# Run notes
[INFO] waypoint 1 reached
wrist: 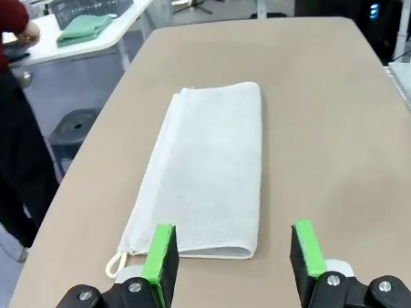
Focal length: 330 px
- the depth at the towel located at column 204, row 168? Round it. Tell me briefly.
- 0.48 metres.
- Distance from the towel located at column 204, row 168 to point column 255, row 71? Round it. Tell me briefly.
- Somewhere around 0.29 metres.
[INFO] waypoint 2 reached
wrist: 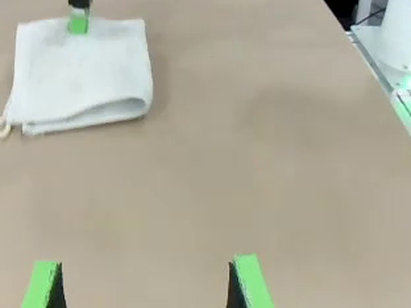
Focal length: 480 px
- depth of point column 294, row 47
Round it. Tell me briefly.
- Somewhere near 0.67 metres.
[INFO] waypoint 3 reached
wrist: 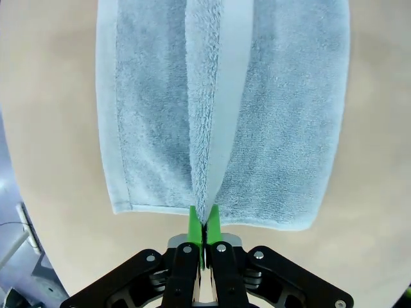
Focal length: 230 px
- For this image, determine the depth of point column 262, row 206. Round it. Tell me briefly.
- I'd say 0.19 metres.
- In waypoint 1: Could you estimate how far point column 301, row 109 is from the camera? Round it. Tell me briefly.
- Looks like 0.56 metres.
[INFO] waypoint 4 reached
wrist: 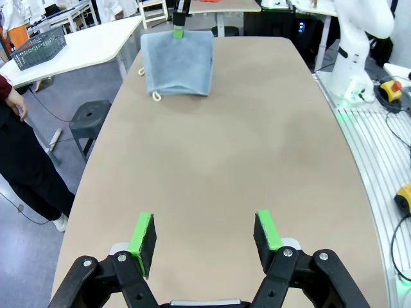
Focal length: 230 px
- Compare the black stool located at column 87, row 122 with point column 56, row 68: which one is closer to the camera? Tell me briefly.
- It looks like point column 56, row 68 is nearer.
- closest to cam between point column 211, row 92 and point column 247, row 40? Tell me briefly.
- Point column 211, row 92 is the nearer one.
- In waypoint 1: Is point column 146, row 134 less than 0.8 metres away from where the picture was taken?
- yes
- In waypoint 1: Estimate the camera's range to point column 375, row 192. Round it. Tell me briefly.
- Depth: 0.40 metres.
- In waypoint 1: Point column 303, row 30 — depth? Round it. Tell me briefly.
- I'd estimate 0.81 metres.
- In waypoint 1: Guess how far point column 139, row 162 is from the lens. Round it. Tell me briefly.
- Its depth is about 0.52 metres.
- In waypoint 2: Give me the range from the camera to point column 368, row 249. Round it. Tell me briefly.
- Close to 0.41 metres.
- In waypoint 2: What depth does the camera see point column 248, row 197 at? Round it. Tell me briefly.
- Somewhere near 0.46 metres.
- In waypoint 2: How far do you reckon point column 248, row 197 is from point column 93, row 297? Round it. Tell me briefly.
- Approximately 0.18 metres.
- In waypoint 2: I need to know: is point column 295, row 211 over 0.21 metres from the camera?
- yes
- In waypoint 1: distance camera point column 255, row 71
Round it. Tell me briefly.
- Maybe 0.68 metres.
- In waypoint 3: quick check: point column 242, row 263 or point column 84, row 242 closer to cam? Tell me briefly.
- Point column 242, row 263, I think.
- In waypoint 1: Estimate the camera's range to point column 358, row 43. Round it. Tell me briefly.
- 0.73 metres from the camera.
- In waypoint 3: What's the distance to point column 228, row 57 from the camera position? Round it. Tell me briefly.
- 0.14 metres.
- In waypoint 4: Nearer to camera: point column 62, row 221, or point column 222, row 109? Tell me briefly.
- Point column 222, row 109 is the nearer one.
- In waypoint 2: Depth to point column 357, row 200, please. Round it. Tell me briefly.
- I'd estimate 0.45 metres.
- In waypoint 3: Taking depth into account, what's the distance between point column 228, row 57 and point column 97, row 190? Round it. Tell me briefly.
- My estimate is 0.16 metres.
